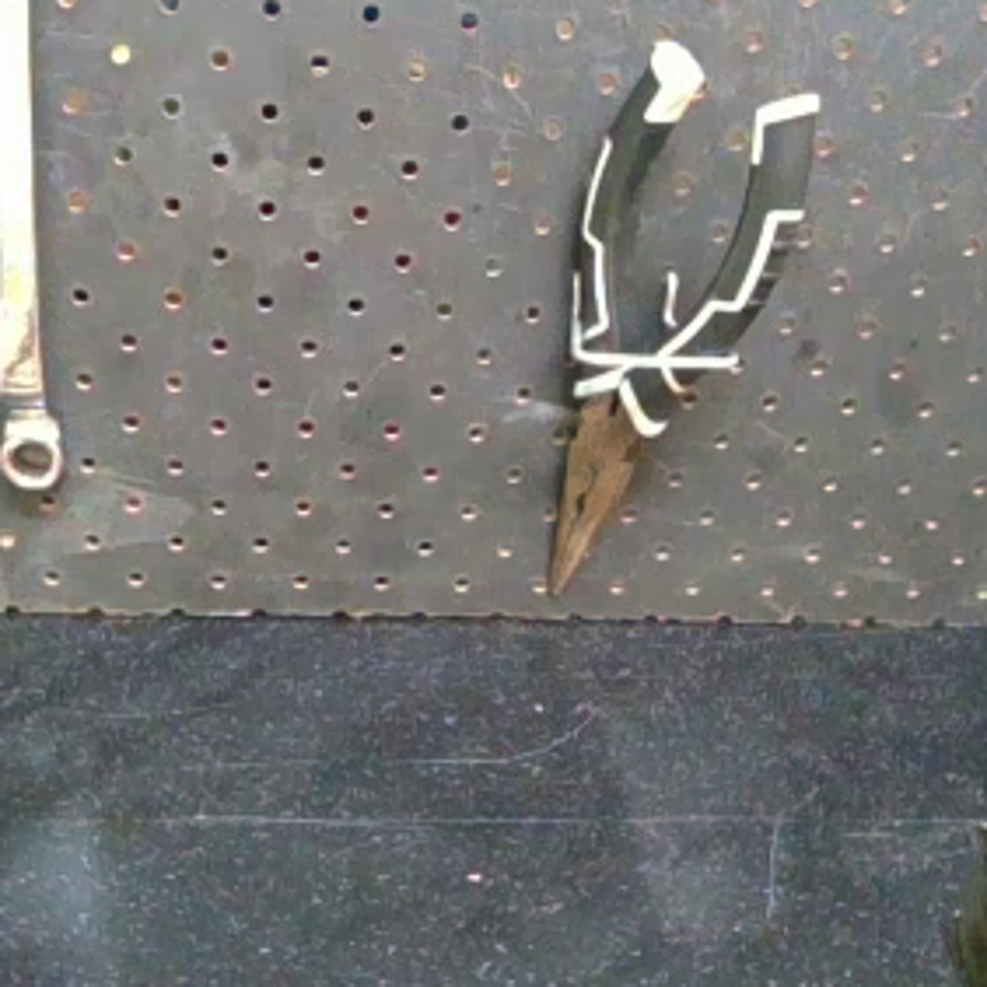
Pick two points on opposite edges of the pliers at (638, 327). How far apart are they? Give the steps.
Real size ≈ 4.8 cm
Edge pixels: (576, 304), (737, 364)
Size in the image = sqrt((737 - 576)^2 + (364 - 304)^2) = 172 px
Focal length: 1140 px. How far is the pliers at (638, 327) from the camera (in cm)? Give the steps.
Distance from the camera = focal length * real size / size in the image = 1140 * 4.8 / 172 = 31.8 cm
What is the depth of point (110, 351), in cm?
33.0
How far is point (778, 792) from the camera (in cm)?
32.0
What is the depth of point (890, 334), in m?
0.345
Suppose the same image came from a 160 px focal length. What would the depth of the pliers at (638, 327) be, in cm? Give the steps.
Distance from the camera = focal length * real size / size in the image = 160 * 4.8 / 172 = 4.5 cm
